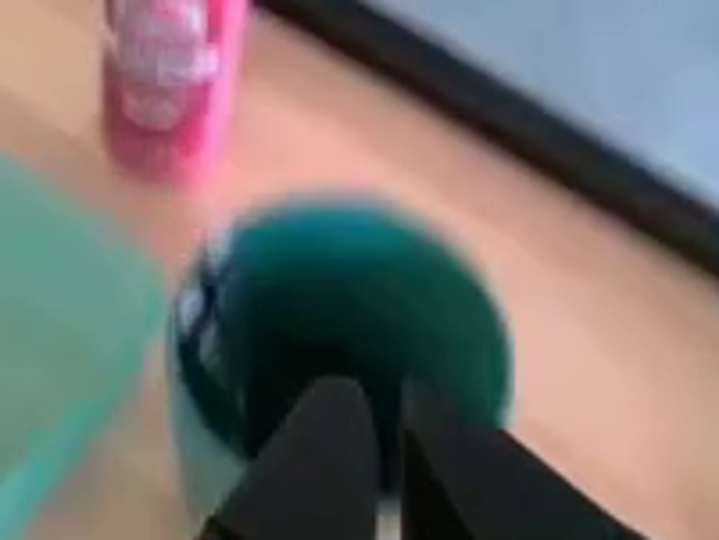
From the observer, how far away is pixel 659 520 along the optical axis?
414 mm

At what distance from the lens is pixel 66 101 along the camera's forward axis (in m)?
0.446

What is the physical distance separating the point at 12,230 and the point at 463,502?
0.363 meters

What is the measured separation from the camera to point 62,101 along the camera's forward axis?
445 mm

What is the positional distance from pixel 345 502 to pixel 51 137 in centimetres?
38.2

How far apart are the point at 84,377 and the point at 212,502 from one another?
0.108 m

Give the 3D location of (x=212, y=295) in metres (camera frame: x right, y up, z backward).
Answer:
(-0.037, -0.006, -0.287)

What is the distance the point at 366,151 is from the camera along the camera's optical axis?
462 millimetres

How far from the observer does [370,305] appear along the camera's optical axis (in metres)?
0.319

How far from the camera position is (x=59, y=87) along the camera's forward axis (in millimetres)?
447

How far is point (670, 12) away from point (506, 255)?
1402mm

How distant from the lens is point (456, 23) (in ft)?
5.409

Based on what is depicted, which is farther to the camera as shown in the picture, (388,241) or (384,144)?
(384,144)

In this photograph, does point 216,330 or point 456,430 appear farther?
point 216,330

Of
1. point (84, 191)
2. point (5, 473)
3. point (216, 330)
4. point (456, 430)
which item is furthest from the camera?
point (84, 191)

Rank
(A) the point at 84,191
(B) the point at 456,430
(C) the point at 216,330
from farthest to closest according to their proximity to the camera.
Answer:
(A) the point at 84,191 → (C) the point at 216,330 → (B) the point at 456,430

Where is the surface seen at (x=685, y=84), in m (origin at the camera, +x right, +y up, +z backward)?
(0.459, 0.266, -1.678)

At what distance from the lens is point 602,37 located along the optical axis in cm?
168.9

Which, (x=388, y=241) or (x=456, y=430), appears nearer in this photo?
(x=456, y=430)

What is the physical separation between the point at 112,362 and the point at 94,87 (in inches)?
4.63

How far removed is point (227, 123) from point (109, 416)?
131 millimetres

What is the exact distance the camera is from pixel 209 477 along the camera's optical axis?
0.972 feet

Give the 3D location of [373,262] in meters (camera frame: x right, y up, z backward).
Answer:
(0.003, 0.002, -0.311)
